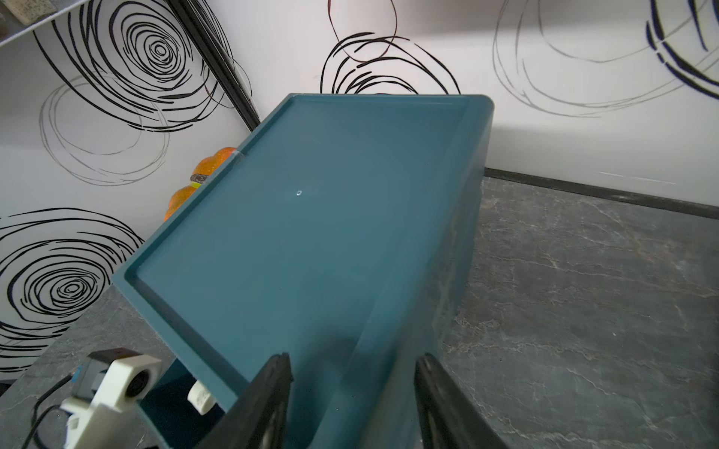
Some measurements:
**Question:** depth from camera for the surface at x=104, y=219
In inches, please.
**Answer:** 21.4 inches.

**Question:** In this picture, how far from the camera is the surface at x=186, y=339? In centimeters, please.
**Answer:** 12.4 centimeters.

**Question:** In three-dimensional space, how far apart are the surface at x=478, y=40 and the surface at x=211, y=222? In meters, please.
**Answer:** 0.376 meters.

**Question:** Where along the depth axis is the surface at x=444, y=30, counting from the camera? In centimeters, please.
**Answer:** 34.0 centimeters.

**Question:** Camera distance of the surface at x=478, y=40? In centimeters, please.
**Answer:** 32.7 centimeters.

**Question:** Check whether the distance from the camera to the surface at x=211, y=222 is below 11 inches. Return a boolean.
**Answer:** True

